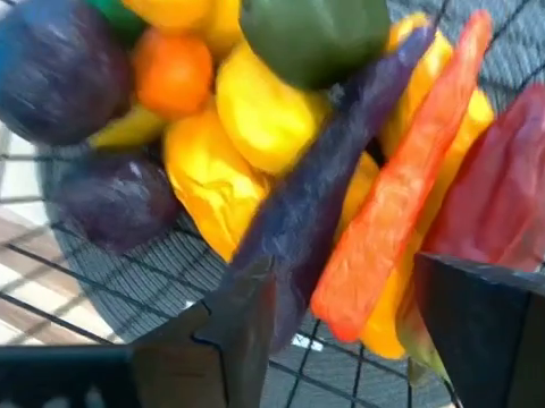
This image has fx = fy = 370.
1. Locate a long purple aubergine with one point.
<323, 170>
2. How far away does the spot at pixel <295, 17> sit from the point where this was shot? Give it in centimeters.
13.2 cm
